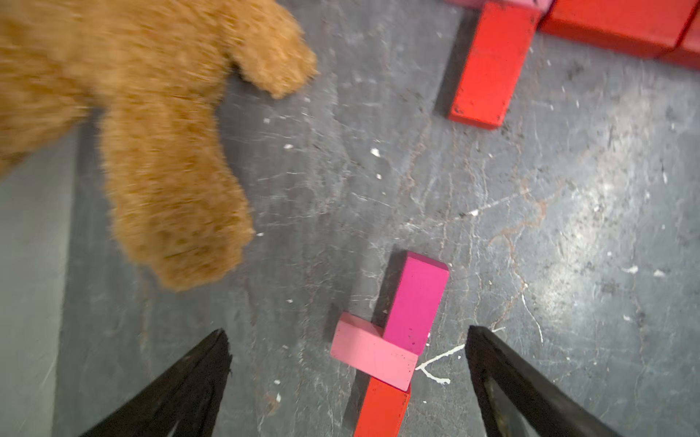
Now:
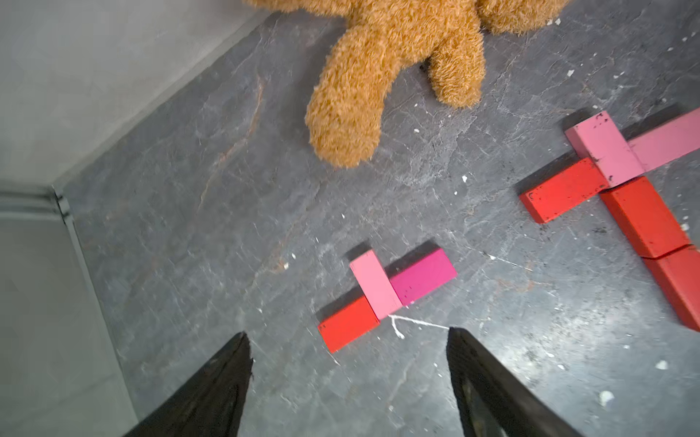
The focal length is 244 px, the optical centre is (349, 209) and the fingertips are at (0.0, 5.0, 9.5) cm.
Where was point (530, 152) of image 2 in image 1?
[421, 57]
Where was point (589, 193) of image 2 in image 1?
[525, 41]
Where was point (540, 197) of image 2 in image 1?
[471, 101]
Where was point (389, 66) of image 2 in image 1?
[182, 117]
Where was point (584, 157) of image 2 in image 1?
[483, 6]
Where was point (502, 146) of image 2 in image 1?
[387, 80]
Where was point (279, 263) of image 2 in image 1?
[270, 400]
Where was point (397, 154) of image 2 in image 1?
[289, 189]
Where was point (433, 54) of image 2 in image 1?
[229, 54]
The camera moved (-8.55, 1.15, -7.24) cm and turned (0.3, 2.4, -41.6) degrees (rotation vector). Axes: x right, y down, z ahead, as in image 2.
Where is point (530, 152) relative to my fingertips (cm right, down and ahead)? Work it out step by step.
Same point in image 1: (421, 57)
Lens distortion: small, but non-square pixels can throw off triangulation
Estimated depth: about 23.7 cm
Right of the camera: about 17.7 cm
Down from the camera: about -5.2 cm
Offset = (right, down, depth) - fingertips = (17.7, -5.2, 23.7) - (0.0, 5.0, 9.5) = (17.7, -10.2, 14.2) cm
Is that point where the fingertips would close? no
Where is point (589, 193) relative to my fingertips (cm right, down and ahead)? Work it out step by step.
Same point in image 1: (525, 41)
Lens distortion: small, but non-square pixels can throw off triangulation
Estimated depth: about 21.3 cm
Right of the camera: about 21.1 cm
Down from the camera: about -1.3 cm
Offset = (right, down, depth) - fingertips = (21.1, -1.3, 21.3) - (0.0, 5.0, 9.5) = (21.1, -6.3, 11.8) cm
Is that point where the fingertips would close? no
